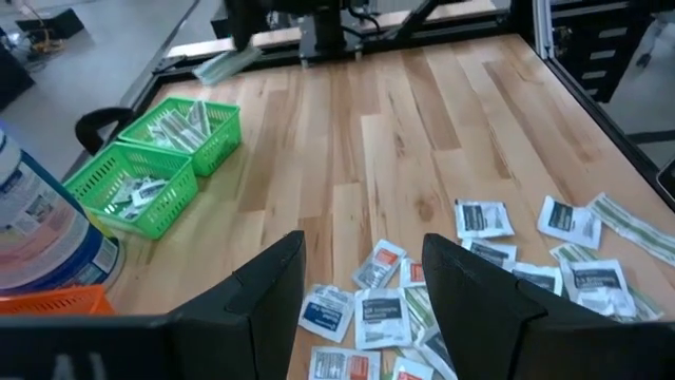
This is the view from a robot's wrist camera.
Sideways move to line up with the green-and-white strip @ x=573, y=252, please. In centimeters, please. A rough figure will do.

I'd say 22 centimeters to the right.

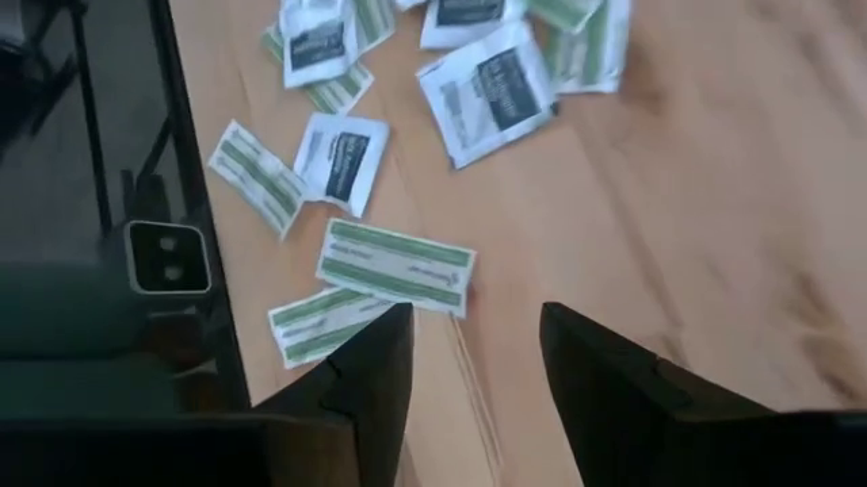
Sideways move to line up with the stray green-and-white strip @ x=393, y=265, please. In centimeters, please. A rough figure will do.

I'd say 3 centimeters to the left.

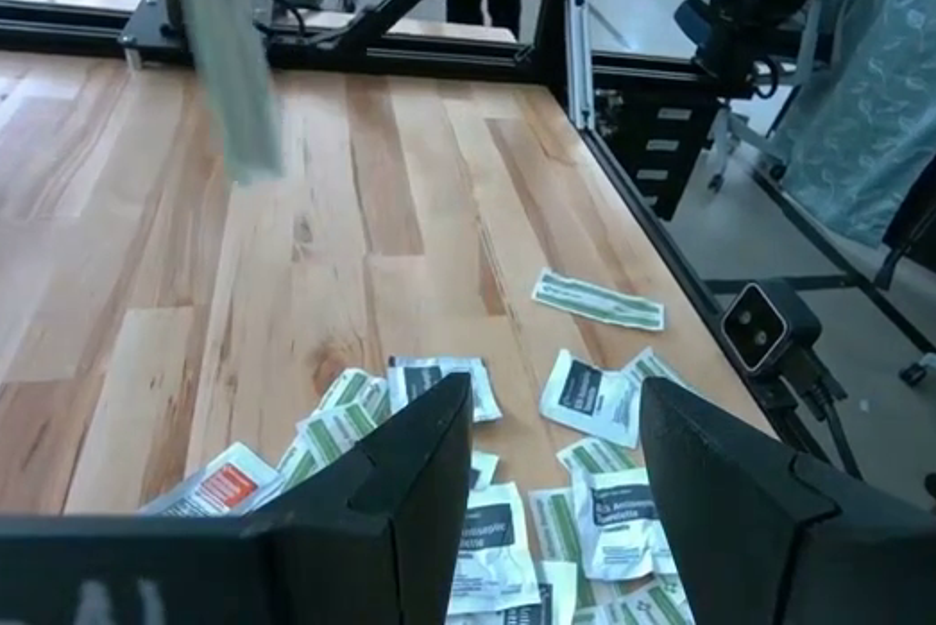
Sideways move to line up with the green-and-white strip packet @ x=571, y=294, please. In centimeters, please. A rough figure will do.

I'd say 3 centimeters to the right.

